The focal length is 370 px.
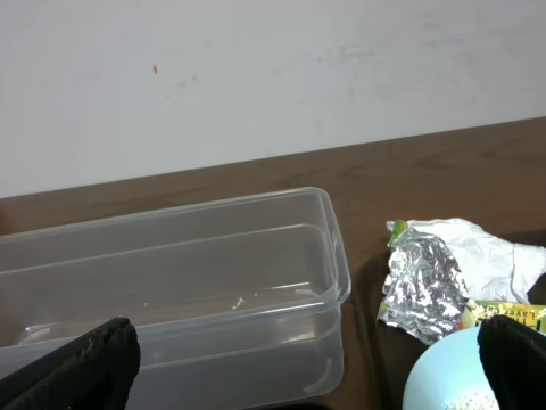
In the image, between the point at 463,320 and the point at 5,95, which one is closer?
the point at 463,320

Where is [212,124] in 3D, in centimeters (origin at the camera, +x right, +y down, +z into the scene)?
(-9.3, -12.5, 58.7)

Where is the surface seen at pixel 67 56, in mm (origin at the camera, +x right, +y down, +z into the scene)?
(-288, -210, 546)

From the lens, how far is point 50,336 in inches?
14.15

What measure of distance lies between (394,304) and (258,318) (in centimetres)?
13.2

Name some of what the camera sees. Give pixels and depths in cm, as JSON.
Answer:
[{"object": "tub", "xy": [146, 286], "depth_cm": 35.7}, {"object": "wrapper", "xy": [440, 286], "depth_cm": 27.9}, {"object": "bowl", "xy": [474, 376], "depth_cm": 21.5}, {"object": "white wall", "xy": [282, 68], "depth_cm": 54.0}]

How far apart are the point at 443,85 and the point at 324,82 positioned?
0.592 feet

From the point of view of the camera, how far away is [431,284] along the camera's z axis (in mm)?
282

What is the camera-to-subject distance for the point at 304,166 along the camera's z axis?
1.853 ft

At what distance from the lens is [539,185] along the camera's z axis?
402 millimetres

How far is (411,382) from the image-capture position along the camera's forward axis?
20.1 centimetres

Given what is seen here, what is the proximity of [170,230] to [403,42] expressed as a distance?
1.367 feet

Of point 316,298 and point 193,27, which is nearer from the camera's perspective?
point 316,298

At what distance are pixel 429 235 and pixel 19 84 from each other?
0.60 m

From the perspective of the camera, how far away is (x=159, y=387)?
242 millimetres

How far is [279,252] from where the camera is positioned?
33.2 cm

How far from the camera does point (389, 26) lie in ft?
1.65

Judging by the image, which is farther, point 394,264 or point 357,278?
point 357,278
